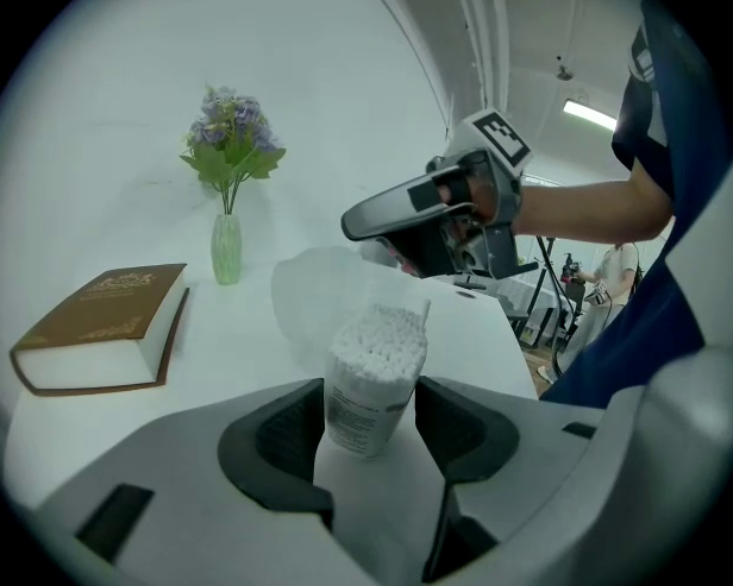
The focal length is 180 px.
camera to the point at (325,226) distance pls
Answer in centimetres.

approx. 62.0 centimeters

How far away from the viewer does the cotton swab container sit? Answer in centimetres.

approx. 6.5 centimeters

